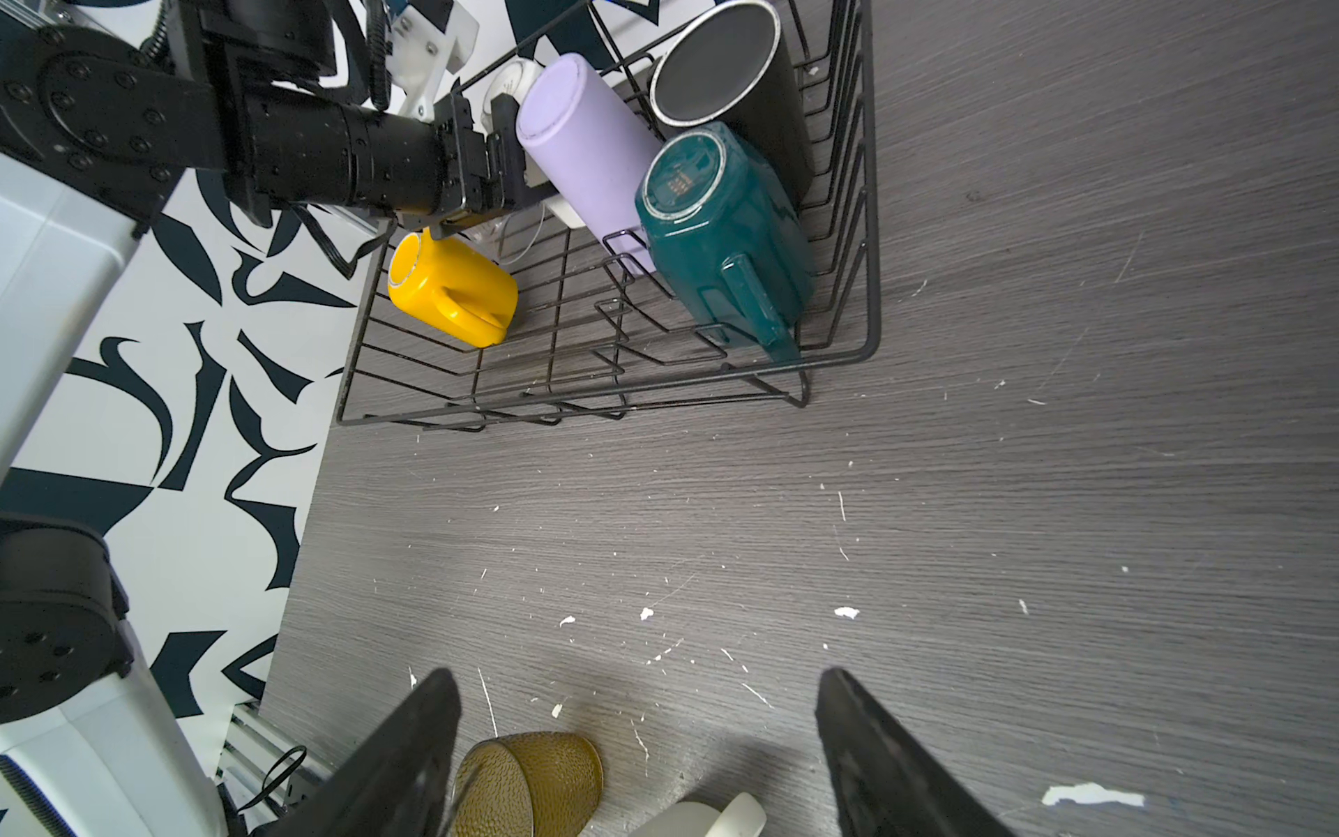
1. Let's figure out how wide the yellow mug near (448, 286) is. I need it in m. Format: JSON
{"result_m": 0.073}
